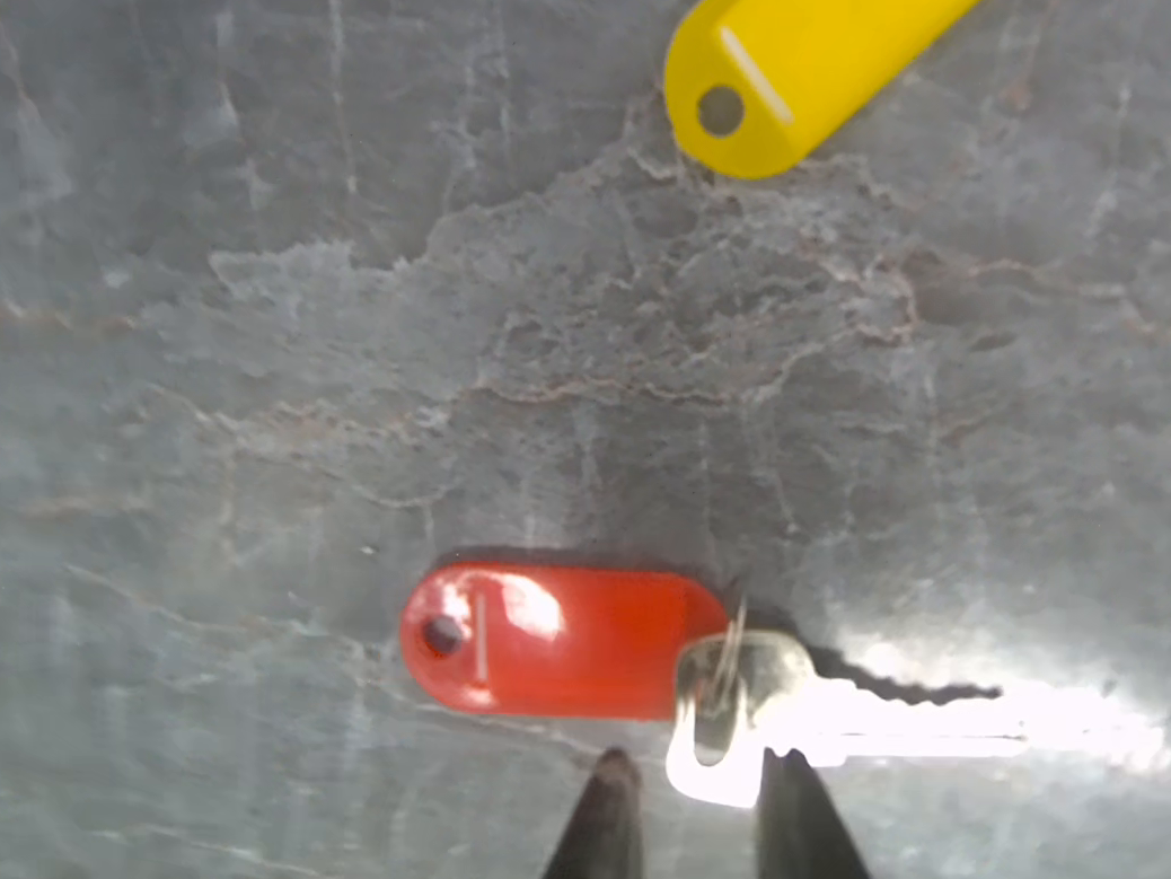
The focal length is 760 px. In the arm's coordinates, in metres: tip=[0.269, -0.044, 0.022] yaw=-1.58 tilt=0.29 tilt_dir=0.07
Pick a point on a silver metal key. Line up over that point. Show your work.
Silver metal key: pixel (784, 708)
Where the gripper would land: (701, 697)
Gap right in the picture ≈ 0.012 m
Gap up in the picture ≈ -0.002 m
Picture right, in the arm's axes = (cos(yaw), sin(yaw)) = (cos(-1.58), sin(-1.58)) = (-0.009, -1.000)
Picture up, in the arm's axes = (-sin(yaw), cos(yaw)) = (1.000, -0.009)
Move = gap right × picture right + gap up × picture up = 0.012 × (-0.009, -1.000) + (-0.002) × (1.000, -0.009) = (-0.002, -0.012) m
Target = tip + move = (0.269, -0.044) + (-0.002, -0.012) = (0.267, -0.056) m
Length of the move = √((-0.002)² + (-0.012)²) = 0.012 m
Already lined up (within 0.02 m)? 0.012 < 0.02, so yes
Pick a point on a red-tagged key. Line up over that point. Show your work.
Red-tagged key: pixel (520, 638)
Where the gripper would land: (701, 697)
Gap right in the picture ≈ -0.027 m
Gap up in the picture ≈ 0.008 m
Picture right, in the arm's axes = (cos(yaw), sin(yaw)) = (cos(-1.58), sin(-1.58)) = (-0.009, -1.000)
Picture up, in the arm's axes = (-sin(yaw), cos(yaw)) = (1.000, -0.009)
Move = gap right × picture right + gap up × picture up = -0.027 × (-0.009, -1.000) + 0.008 × (1.000, -0.009) = (0.008, 0.027) m
Target = tip + move = (0.269, -0.044) + (0.008, 0.027) = (0.277, -0.017) m
Length of the move = √(0.008² + 0.027²) = 0.028 m
Already lined up (within 0.02 m)? 0.028 ≥ 0.02, so no
